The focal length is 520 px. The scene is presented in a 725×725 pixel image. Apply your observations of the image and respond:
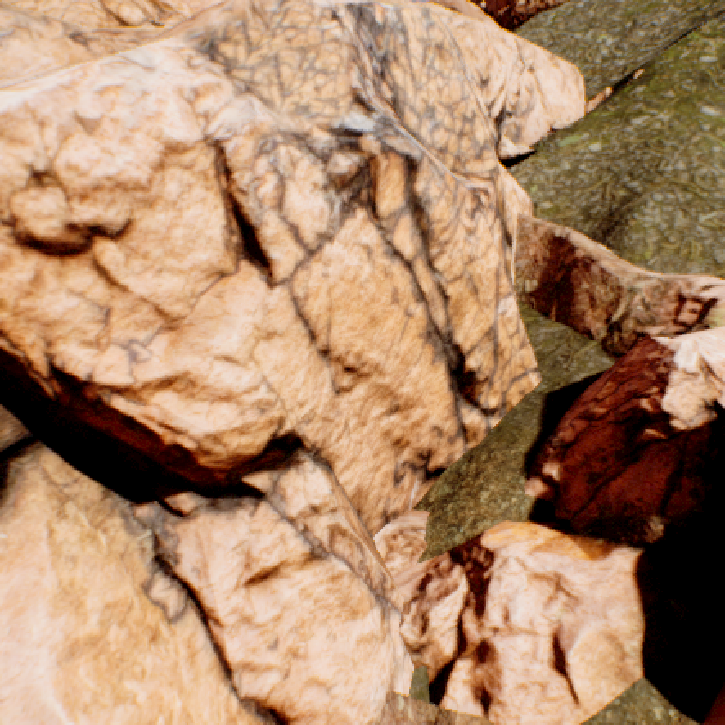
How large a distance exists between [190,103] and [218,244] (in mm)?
3254

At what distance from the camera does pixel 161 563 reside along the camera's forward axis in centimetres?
1347

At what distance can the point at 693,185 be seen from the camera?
26.6 m

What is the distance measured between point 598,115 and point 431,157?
90.0 ft

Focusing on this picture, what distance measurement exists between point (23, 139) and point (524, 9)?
70493 mm

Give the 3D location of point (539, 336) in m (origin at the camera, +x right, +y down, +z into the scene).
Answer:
(8.32, -1.18, 23.96)

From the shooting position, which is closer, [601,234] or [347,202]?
[347,202]

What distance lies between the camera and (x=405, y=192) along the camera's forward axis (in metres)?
14.6

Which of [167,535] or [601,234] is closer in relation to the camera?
[167,535]

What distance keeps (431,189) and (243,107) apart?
5242 millimetres

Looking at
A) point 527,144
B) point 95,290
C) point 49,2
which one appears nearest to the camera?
point 95,290

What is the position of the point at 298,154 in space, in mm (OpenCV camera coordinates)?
(-1472, -4969, 13167)

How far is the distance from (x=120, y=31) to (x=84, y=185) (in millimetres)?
11530

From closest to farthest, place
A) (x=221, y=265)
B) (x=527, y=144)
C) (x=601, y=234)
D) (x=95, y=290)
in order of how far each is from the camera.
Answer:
(x=95, y=290)
(x=221, y=265)
(x=601, y=234)
(x=527, y=144)

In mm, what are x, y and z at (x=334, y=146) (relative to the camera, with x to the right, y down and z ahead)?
(-633, -5405, 13707)

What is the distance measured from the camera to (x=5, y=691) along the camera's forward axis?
33.5ft

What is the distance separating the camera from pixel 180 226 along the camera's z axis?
12.1 metres

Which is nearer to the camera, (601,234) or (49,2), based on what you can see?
(49,2)

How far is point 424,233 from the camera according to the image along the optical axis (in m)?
15.4

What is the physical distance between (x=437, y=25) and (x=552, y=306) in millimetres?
12741

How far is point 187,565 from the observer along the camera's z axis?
13331mm

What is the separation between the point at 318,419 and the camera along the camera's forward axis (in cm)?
1383

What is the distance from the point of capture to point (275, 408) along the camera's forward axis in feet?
41.8
